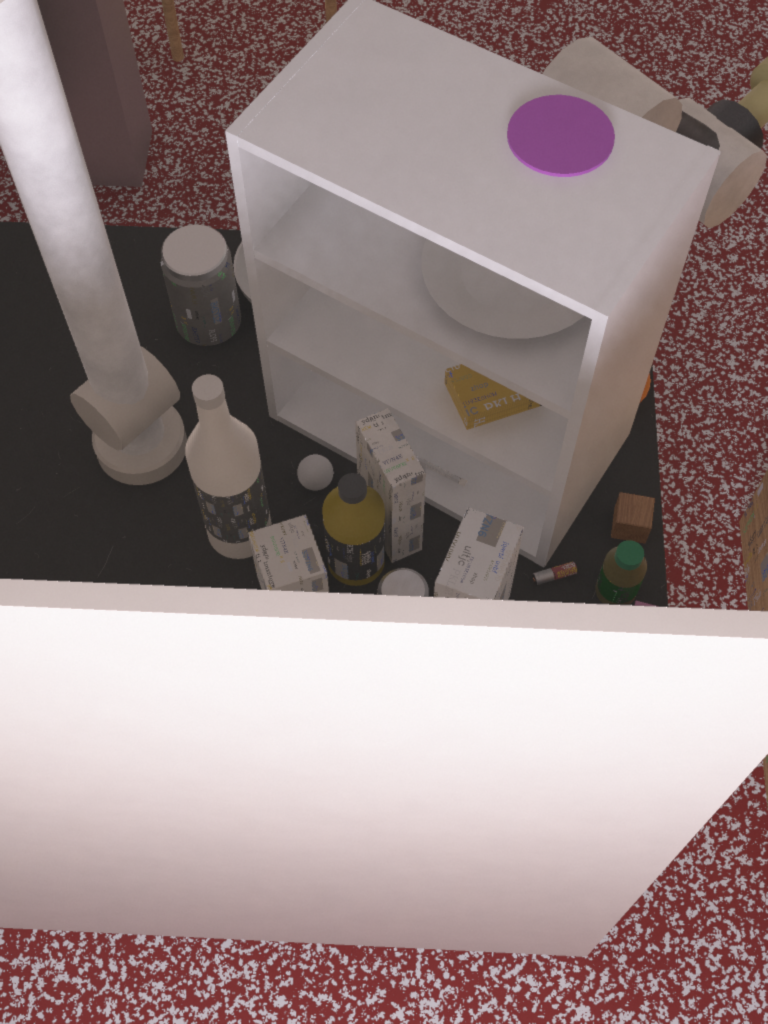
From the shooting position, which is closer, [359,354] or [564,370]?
[564,370]

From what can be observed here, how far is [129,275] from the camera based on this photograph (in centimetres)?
165.4

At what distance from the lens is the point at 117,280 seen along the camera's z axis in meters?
1.24

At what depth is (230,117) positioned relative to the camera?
2.88 metres

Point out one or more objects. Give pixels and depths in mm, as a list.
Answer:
- block (632, 517): 1435 mm
- box (288, 557): 1330 mm

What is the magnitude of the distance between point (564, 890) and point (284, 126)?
0.99 metres

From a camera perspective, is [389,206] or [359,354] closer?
[389,206]

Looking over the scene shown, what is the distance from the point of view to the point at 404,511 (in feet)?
4.44

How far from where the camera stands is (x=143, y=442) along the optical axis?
4.798 feet

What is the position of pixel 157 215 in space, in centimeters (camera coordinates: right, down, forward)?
(-49.8, -65.1, 273.8)

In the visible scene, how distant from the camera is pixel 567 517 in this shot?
4.641 ft

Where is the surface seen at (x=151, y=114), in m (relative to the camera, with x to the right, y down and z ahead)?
(-0.538, -0.919, 2.882)

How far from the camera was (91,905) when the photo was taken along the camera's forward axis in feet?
5.95

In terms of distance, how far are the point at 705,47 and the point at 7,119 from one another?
2376 mm

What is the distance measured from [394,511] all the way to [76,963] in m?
1.10

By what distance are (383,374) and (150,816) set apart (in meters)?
0.54

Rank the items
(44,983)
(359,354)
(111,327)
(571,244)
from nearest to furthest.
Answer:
(571,244), (111,327), (359,354), (44,983)

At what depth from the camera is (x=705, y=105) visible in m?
2.89
